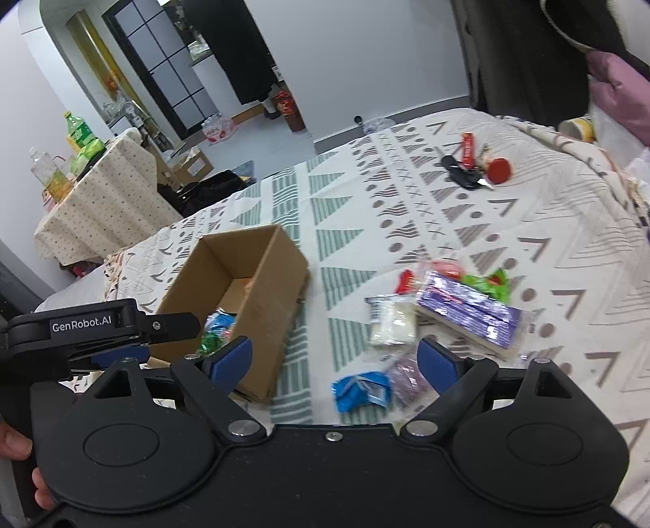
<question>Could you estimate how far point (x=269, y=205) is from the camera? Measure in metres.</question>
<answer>0.599</answer>
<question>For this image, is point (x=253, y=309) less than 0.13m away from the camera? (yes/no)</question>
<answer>no</answer>
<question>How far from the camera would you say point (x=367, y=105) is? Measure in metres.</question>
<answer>1.460</answer>
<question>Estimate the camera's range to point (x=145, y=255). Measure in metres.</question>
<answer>0.685</answer>
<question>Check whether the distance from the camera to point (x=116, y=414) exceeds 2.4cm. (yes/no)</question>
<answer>yes</answer>
